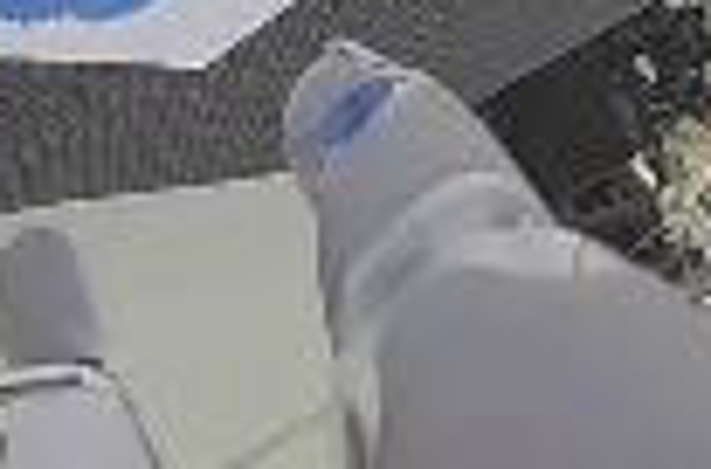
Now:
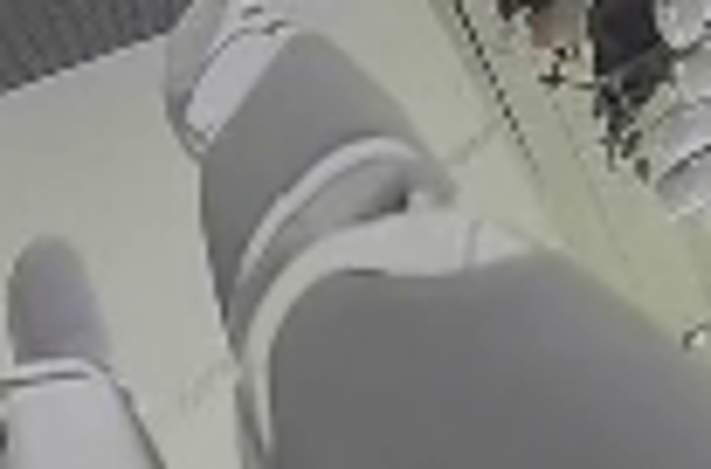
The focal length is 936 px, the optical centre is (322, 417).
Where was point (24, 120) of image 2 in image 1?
out of view
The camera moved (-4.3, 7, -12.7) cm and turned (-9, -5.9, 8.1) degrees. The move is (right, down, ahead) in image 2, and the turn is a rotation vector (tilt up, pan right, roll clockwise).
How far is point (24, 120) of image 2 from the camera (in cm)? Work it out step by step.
In image 1: out of view, so can't triangulate
Depth by eye ≈ 115.8 cm
